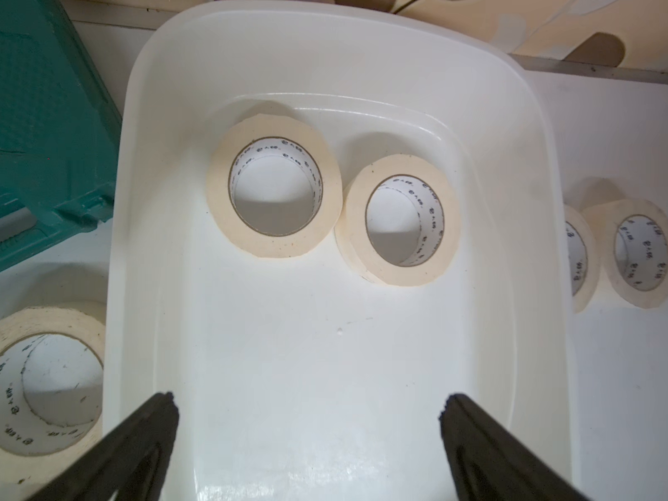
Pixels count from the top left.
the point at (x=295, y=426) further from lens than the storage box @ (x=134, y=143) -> yes
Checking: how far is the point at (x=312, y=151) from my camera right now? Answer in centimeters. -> approximately 24 centimeters
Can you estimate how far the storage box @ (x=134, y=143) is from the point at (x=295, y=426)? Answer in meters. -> approximately 0.25 meters
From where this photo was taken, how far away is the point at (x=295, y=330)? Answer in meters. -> approximately 0.26 meters
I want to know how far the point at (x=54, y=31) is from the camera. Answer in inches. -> approximately 7 inches
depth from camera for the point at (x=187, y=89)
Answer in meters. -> approximately 0.21 meters
